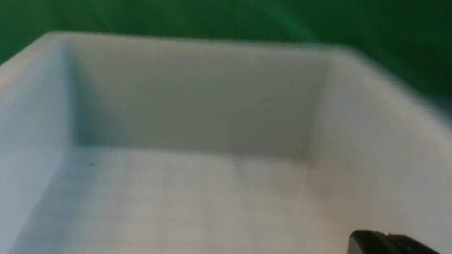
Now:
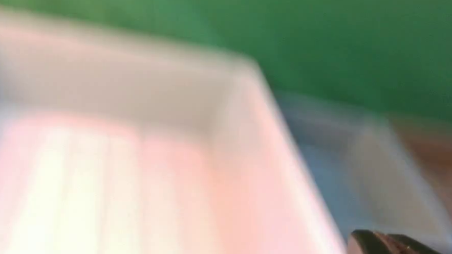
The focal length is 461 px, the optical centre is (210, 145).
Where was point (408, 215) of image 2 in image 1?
out of view
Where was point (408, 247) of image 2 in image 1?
on the gripper
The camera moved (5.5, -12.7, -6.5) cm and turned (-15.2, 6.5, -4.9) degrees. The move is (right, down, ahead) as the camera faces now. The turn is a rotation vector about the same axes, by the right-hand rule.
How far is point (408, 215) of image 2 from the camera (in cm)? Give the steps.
Same point in image 1: out of view, so can't triangulate
Depth by eye ≈ 62.7 cm
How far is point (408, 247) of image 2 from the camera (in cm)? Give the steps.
Same point in image 1: it moves with the camera, so can't triangulate
Depth by eye ≈ 10.5 cm
